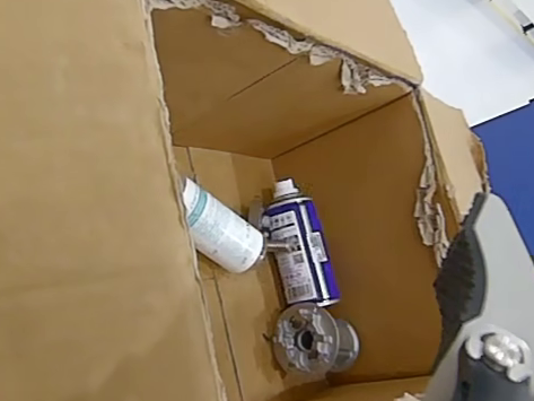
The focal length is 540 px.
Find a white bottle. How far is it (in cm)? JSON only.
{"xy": [225, 237], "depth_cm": 39.4}
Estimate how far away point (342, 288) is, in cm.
47.3
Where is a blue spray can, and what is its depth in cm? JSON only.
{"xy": [290, 220], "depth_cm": 46.6}
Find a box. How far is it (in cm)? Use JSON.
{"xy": [38, 113], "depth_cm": 17.8}
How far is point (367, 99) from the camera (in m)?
0.43
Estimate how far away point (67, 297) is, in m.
0.17
